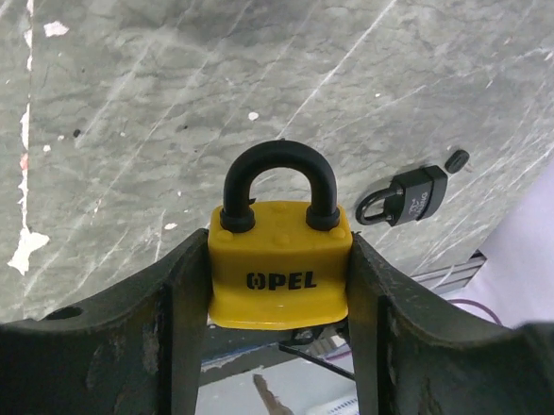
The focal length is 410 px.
will need to grip the yellow OPEL padlock at pixel column 278, row 240, how wide is it
I need it in millimetres. Format: JSON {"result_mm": 44}
How much distance lies between the black padlock at pixel column 412, row 197 and the yellow OPEL padlock at pixel column 278, row 240, point to point (millimetres)? Format: JSON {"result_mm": 271}
I'd like the distance from the camera to the black padlock at pixel column 412, row 197. I need it in millimetres. Format: JSON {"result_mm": 369}
